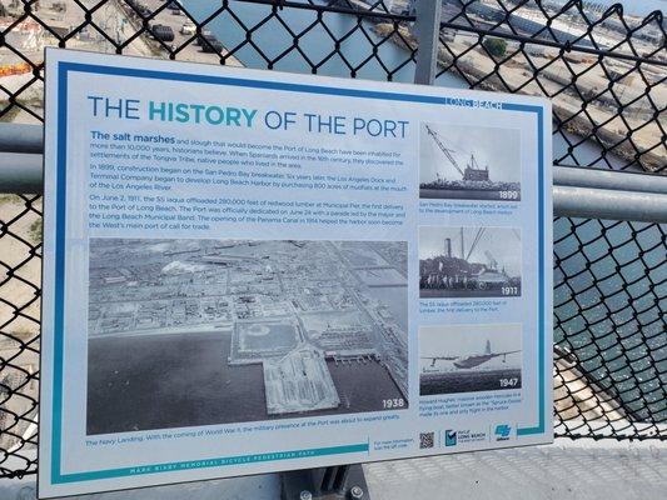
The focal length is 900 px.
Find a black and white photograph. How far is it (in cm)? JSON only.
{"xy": [244, 331], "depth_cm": 156.1}
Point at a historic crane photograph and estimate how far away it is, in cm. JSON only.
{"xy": [469, 163], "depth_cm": 168.4}
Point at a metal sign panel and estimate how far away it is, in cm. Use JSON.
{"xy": [287, 274], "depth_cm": 157.7}
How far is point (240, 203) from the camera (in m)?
1.537
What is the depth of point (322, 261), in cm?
159.2
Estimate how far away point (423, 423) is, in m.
1.676
